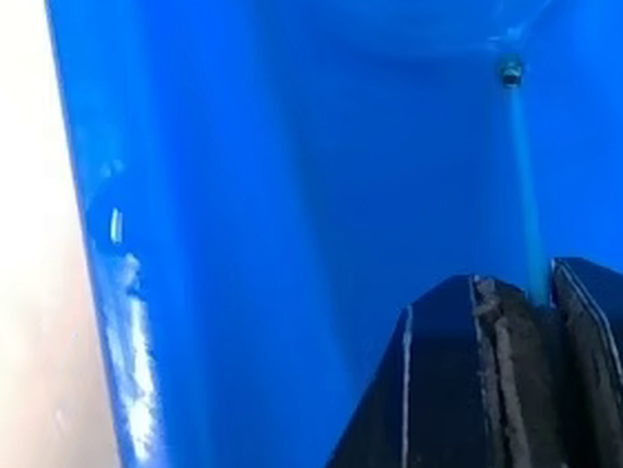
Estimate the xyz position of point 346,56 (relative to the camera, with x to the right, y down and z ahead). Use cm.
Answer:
(0.6, -3.1, 15.4)

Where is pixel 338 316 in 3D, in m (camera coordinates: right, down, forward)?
(0.004, 0.012, 0.134)

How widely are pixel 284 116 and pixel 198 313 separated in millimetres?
54

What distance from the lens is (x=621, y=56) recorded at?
152 millimetres

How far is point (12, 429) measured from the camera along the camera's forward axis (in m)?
0.18

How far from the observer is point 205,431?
3.65 inches

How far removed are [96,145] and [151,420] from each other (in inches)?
1.35

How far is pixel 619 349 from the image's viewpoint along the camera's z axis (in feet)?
0.22

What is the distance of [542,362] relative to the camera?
71 millimetres

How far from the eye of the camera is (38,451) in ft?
0.58

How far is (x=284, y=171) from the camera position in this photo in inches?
5.63

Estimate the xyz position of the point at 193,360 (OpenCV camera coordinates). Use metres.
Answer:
(-0.012, 0.014, 0.098)

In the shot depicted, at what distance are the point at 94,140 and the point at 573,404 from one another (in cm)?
6.5

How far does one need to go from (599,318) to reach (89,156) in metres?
0.06

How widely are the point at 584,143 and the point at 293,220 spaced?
0.172 ft

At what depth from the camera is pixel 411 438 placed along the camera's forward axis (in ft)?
0.21

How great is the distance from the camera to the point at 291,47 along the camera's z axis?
155 mm
